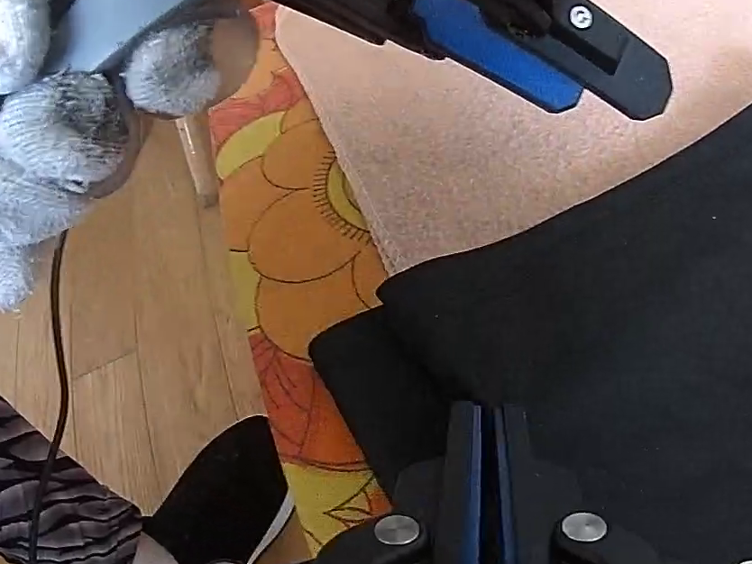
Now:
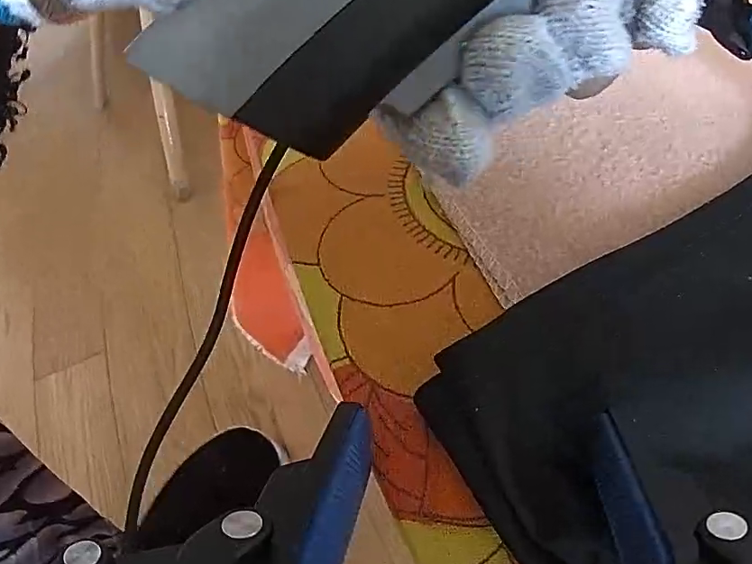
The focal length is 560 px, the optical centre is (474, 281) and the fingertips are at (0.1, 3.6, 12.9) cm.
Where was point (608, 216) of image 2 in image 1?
[509, 195]
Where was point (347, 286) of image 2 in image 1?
[268, 267]
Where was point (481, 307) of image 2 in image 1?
[372, 281]
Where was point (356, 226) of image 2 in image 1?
[283, 216]
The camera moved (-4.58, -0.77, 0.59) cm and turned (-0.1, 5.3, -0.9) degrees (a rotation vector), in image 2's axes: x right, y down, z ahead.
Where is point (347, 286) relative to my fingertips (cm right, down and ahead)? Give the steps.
Match in image 1: (268, 267)
Lens distortion: small
Without the rotation = (268, 267) rotated by (0.1, -5.3, 0.9) degrees = (207, 262)
Parallax in x = 207 - 347 = -140 px
Pixels from centre = 207 - 474 = -267 px
Depth = (focal length * move right - pixels from centre * move ahead) / parallax = (560 * (-4.58) - (-267) * 0.59) / (-140) = (-2564.8 - (-157.53)) / (-140) = -2407.27 / (-140) = 17.2 cm
Right of the camera = (x - centre x) * depth / focal length = (347 - 474) * 17.2 / 560 = -3.9 cm
Down from the camera = (y - centre y) * depth / focal length = (286 - 281) * 17.2 / 560 = 0.2 cm
From the fingertips = (right, down, depth) - fingertips = (-3.9, 0.2, 17.2) - (0.1, 3.6, 12.9) = (-4.0, -3.4, 4.3) cm
If I closed now, would that point be between the fingertips? no
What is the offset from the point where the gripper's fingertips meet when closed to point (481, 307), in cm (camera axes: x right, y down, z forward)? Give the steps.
Match in image 1: (372, 281)
Lens distortion: small
Without the rotation = (372, 281) rotated by (0.1, -5.3, 0.9) degrees = (317, 278)
Parallax in x = 317 - 481 = -164 px
Pixels from centre = 317 - 474 = -157 px
Depth = (focal length * move right - pixels from centre * move ahead) / parallax = (560 * (-4.58) - (-157) * 0.59) / (-164) = (-2564.8 - (-92.63)) / (-164) = -2472.17 / (-164) = 15.1 cm
Right of the camera = (x - centre x) * depth / focal length = (481 - 474) * 15.1 / 560 = 0.2 cm
Down from the camera = (y - centre y) * depth / focal length = (307 - 281) * 15.1 / 560 = 0.7 cm
From the fingertips = (right, down, depth) - fingertips = (0.2, 0.7, 15.1) - (0.1, 3.6, 12.9) = (0.1, -2.9, 2.2) cm
If I closed now, would that point be between the fingertips? no
